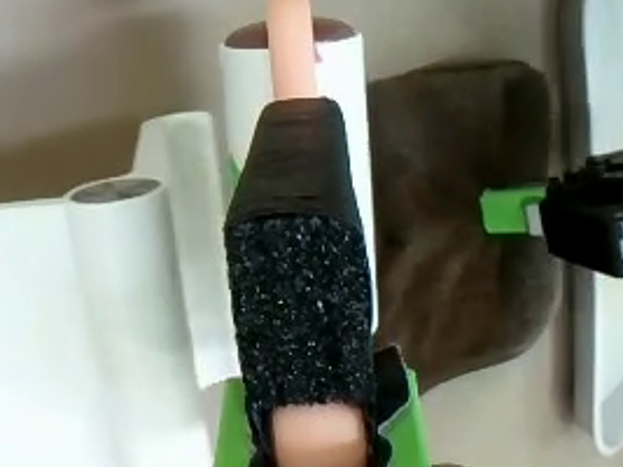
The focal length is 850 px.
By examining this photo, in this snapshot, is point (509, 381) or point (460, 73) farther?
point (509, 381)

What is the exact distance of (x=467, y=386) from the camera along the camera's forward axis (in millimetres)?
481

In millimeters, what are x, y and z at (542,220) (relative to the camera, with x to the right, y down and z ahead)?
(111, -5, 397)

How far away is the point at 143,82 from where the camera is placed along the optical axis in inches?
11.54

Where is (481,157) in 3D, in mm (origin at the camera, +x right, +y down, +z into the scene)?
(89, -38, 434)

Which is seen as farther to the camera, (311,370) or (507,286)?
(507,286)

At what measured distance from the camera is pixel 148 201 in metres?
0.20

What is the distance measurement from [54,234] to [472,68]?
271mm

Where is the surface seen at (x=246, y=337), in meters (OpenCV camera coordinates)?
(-0.009, 0.015, 0.121)

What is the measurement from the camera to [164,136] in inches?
8.99

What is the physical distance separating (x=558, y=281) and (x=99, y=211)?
415mm

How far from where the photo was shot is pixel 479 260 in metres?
0.45

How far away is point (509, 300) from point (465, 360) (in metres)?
0.05

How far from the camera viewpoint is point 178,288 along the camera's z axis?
0.21 m

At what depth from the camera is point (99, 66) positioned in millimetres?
278

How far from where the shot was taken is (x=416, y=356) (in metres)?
0.42

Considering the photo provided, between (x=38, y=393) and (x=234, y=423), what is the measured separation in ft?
0.34

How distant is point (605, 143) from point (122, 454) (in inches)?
17.79

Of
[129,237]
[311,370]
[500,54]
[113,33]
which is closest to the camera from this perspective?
[311,370]

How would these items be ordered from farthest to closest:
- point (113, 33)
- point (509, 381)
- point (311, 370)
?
1. point (509, 381)
2. point (113, 33)
3. point (311, 370)

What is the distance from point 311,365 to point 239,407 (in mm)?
29

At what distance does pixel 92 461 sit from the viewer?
0.749ft

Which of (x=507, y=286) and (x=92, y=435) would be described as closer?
(x=92, y=435)
